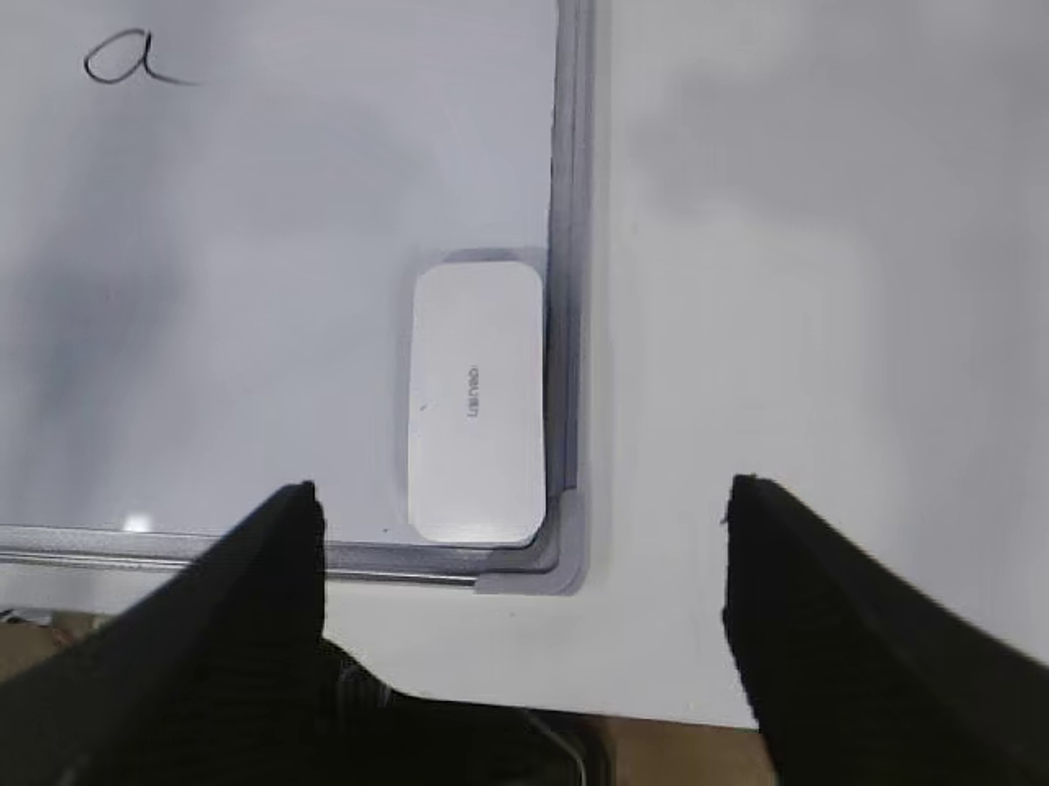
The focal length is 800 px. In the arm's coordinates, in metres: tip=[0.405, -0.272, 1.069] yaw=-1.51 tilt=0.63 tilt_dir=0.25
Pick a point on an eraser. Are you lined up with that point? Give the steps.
Eraser: at (479, 402)
Where the gripper would land if it went straight down: (581, 521)
Gap right in the image ≈ -0.048 m
Gap up in the image ≈ 0.056 m
Image right, in the arm's axes = (cos(yaw), sin(yaw)) = (cos(-1.51), sin(-1.51)) = (0.061, -0.998)
Image up, in the arm's axes = (-sin(yaw), cos(yaw)) = (0.998, 0.061)
Move = gap right * image right + gap up * image up = -0.048 * (0.061, -0.998) + 0.056 * (0.998, 0.061) = (0.053, 0.051) m
Goal = tip + move = (0.405, -0.272) + (0.053, 0.051) = (0.458, -0.221) m
Length of the move = sqrt(0.053^2 + 0.051^2) = 0.074 m
Lined up (within 0.02 m)? 0.074 >= 0.02, so no
